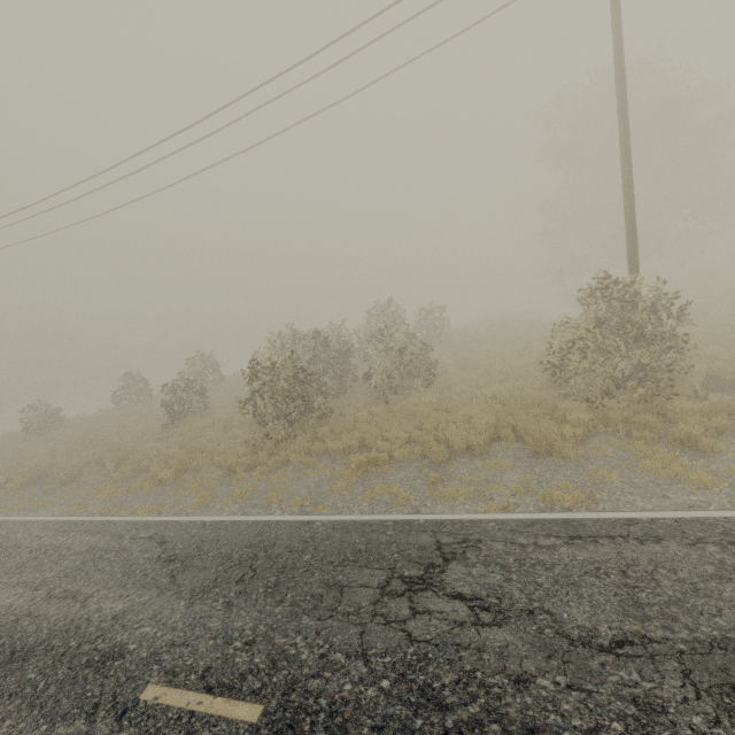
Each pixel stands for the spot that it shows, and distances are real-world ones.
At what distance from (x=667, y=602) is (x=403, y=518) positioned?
13.1ft

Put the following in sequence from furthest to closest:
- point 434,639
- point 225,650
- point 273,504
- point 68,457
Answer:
point 68,457 → point 273,504 → point 225,650 → point 434,639

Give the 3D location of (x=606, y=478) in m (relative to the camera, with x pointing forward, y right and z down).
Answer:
(7.20, 4.69, 2.17)

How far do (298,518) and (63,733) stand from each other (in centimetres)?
428

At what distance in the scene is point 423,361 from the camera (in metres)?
15.4

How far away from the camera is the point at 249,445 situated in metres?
12.4

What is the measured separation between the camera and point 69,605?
6625 millimetres

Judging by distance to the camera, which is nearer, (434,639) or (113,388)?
(434,639)

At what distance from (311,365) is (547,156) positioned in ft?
91.0

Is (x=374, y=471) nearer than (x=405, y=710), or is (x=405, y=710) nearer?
(x=405, y=710)

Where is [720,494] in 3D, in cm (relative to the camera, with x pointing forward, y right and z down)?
(620, 595, 214)

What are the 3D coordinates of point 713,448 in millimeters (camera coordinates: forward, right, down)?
(7316, 6893, 1612)

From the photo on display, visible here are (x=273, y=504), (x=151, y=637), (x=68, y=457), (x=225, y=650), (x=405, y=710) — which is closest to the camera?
(x=405, y=710)

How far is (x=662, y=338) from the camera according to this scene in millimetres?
9391

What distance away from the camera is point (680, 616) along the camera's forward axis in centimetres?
420

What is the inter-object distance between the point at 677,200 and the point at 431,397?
26.9 metres

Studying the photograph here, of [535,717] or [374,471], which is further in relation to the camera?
[374,471]

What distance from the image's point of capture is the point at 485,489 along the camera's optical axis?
25.5 ft

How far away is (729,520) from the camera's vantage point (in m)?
5.43

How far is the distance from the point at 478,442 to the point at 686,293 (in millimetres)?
21010

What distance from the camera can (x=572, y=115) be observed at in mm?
27812

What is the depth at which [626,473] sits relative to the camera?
727cm
